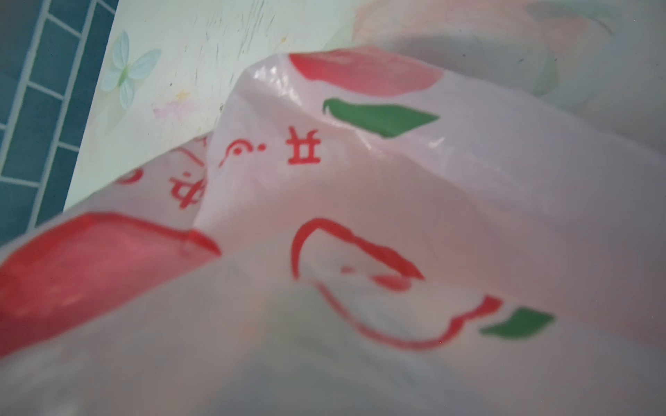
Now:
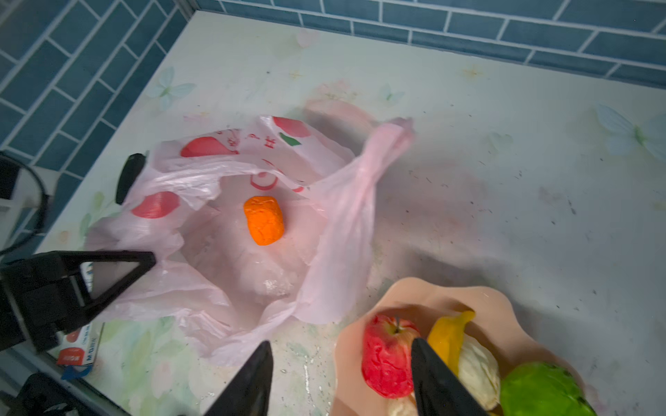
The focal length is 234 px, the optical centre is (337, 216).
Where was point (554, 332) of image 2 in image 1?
out of view
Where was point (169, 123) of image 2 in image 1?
[137, 127]
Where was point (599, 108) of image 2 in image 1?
out of view
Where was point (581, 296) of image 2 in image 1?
out of view
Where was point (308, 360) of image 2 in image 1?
out of view
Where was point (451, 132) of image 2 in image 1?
out of view
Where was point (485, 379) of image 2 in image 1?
out of view
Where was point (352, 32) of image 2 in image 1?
out of view
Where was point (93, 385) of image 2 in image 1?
out of view
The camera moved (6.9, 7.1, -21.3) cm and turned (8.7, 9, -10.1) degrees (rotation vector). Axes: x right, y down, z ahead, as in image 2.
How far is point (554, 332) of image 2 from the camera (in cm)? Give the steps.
Same point in image 1: out of view, so can't triangulate
Depth ~ 29.7 cm
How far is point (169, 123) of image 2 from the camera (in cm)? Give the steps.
Same point in image 1: (137, 127)
Lens distortion: small
Without the rotation = (137, 127) rotated by (-8.7, -9, 10.1) degrees = (98, 116)
Parallax in x = 98 - 169 = -71 px
Pixels from centre = 98 - 337 = -239 px
Depth = (focal length * move right - pixels from centre * move ahead) / parallax = (234 * 6.9 - (-239) * (-21.3)) / (-71) = (1614.6 - 5090.7) / (-71) = -3476.1 / (-71) = 49.0 cm
